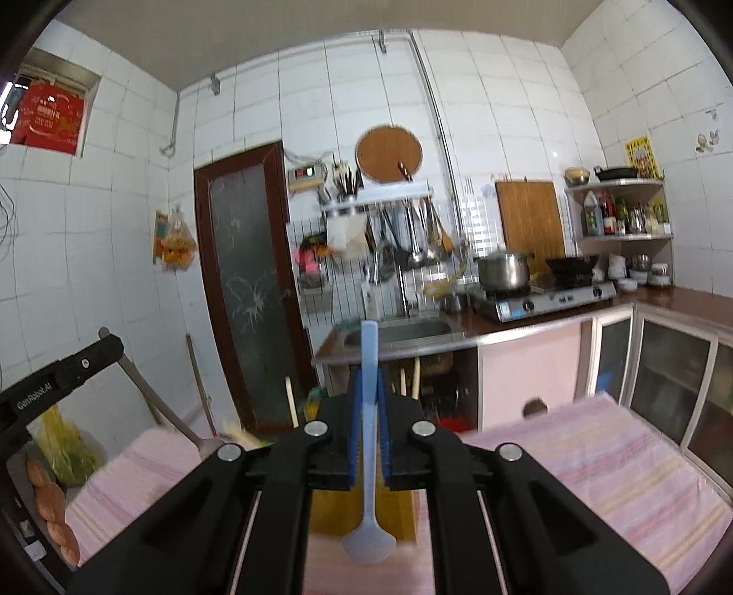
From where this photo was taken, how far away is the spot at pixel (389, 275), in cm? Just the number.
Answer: 144.7
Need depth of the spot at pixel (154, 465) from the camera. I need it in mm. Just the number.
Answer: 372
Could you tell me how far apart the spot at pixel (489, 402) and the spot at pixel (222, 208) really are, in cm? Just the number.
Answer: 181.3
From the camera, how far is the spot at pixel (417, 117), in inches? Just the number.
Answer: 55.2
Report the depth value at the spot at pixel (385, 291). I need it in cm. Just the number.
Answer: 149.4
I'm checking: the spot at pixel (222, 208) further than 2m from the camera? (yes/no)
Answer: No
